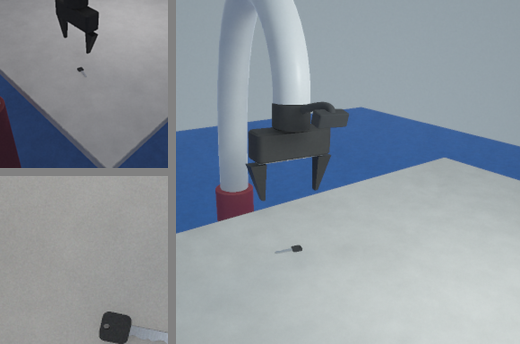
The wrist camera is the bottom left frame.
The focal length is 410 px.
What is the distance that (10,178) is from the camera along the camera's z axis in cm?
25.3

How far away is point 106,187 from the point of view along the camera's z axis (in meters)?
0.252

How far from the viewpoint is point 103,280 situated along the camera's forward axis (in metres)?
0.260

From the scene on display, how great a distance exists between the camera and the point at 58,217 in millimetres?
255

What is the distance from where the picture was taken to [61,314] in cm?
26.4

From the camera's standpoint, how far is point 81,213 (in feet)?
0.835
